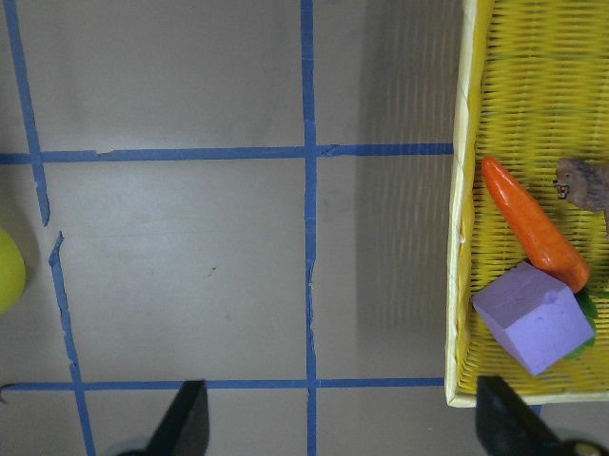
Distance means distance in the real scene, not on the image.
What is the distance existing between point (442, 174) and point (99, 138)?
0.302 meters

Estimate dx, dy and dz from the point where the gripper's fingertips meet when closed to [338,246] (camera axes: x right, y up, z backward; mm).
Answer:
(18, 42, -252)

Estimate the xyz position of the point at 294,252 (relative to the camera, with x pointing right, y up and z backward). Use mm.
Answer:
(-11, -21, -414)

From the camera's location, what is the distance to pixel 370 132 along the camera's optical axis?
38.2cm

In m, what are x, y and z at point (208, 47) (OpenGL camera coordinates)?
(-0.079, 0.150, -0.362)

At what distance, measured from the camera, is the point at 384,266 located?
1.370 ft

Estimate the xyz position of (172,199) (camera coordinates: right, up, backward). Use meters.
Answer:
(-0.120, 0.027, -0.400)

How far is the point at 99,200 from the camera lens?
0.401 metres

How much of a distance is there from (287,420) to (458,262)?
10.15 inches

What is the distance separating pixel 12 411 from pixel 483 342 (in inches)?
19.48

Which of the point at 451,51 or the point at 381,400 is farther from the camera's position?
the point at 381,400

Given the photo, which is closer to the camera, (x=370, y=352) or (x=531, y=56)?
(x=531, y=56)

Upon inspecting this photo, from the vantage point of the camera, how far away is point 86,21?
1.172 feet

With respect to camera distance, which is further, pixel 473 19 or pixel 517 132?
pixel 517 132

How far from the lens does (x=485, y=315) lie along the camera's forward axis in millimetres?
389

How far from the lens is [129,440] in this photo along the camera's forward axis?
47.9 centimetres

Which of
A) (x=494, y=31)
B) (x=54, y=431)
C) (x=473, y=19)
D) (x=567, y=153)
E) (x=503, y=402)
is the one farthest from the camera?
(x=54, y=431)

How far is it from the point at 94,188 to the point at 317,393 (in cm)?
29.7

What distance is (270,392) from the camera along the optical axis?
1.507 feet

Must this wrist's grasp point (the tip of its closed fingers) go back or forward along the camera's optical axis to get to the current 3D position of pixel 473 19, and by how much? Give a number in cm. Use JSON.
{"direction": "forward", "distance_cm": 13.1}

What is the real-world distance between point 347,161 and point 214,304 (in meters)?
0.188

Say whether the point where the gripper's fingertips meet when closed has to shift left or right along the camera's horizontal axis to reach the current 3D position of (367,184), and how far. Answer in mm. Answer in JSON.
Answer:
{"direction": "right", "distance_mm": 43}

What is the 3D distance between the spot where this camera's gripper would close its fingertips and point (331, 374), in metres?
0.306

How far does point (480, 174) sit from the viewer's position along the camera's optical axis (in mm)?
374

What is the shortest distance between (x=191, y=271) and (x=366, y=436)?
10.18 inches

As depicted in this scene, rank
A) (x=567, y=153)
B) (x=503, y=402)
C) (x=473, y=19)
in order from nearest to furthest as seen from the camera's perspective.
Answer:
(x=503, y=402), (x=473, y=19), (x=567, y=153)

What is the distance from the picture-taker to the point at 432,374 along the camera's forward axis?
0.452 meters
